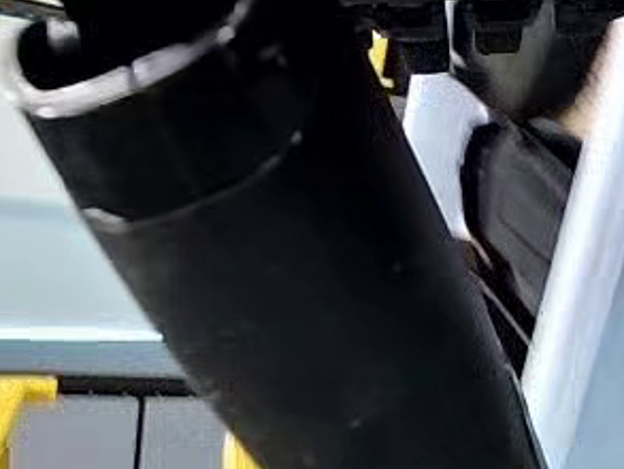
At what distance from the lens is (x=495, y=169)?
0.61 metres

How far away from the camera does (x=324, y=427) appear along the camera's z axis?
2.95 inches

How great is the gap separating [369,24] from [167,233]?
54 mm

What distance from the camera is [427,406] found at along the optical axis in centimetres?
7.4

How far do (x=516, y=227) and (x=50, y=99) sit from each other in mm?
548

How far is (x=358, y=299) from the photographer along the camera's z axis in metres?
0.07

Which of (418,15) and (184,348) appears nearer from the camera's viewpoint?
(184,348)

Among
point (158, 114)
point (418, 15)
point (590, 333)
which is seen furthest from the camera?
point (590, 333)

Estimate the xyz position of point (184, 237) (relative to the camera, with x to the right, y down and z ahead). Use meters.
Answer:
(-0.012, 0.000, 0.064)

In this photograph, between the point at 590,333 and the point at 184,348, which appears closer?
the point at 184,348

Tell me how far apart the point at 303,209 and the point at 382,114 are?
0.046 ft

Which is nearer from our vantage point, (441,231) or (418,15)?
(441,231)

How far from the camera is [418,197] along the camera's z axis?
0.233 ft

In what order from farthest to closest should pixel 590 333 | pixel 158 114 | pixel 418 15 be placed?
pixel 590 333
pixel 418 15
pixel 158 114

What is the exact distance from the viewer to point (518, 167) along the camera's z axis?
57.1 cm

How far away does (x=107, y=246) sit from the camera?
69mm

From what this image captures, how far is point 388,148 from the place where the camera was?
0.07m

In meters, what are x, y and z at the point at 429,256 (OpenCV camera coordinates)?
(0.013, 0.002, 0.071)

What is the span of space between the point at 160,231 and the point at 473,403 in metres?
0.04

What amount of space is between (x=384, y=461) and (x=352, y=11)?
60 mm

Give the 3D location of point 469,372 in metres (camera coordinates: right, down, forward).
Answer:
(0.019, 0.017, 0.076)

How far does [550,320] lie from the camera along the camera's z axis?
0.37 meters

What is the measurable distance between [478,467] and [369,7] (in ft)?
0.21
